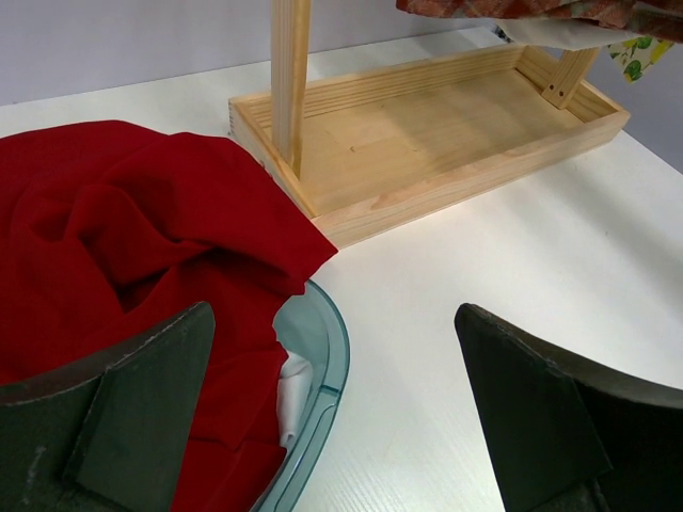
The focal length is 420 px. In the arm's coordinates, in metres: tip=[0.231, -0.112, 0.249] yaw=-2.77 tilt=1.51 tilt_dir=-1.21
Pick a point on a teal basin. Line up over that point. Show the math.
Teal basin: at (326, 364)
Where the gripper would land: (305, 434)
Error right in the picture ~ 0.012 m
Error up in the picture ~ 0.051 m
Picture right, in the arm's axes = (cos(yaw), sin(yaw)) = (cos(-2.77), sin(-2.77)) = (-0.932, -0.363)
Picture up, in the arm's axes = (-sin(yaw), cos(yaw)) = (0.363, -0.932)
Move = error right * picture right + error up * picture up = 0.012 * (-0.932, -0.363) + 0.051 * (0.363, -0.932) = (0.007, -0.052) m
Target = tip + move = (0.231, -0.112) + (0.007, -0.052) = (0.238, -0.164) m
Length of the move = sqrt(0.007**2 + (-0.052)**2) = 0.052 m
Lined up before moving (within 0.02 m)? 0.052 >= 0.02, so no
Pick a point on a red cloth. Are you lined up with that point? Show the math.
Red cloth: at (129, 236)
Where the gripper would land: (305, 434)
Error right in the picture ~ -0.116 m
Error up in the picture ~ 0.085 m
Picture right, in the arm's axes = (cos(yaw), sin(yaw)) = (cos(-2.77), sin(-2.77)) = (-0.932, -0.363)
Picture up, in the arm's axes = (-sin(yaw), cos(yaw)) = (0.363, -0.932)
Move = error right * picture right + error up * picture up = -0.116 * (-0.932, -0.363) + 0.085 * (0.363, -0.932) = (0.139, -0.037) m
Target = tip + move = (0.231, -0.112) + (0.139, -0.037) = (0.370, -0.149) m
Length of the move = sqrt(0.139**2 + (-0.037)**2) = 0.144 m
Lined up (within 0.02 m)? 0.144 >= 0.02, so no
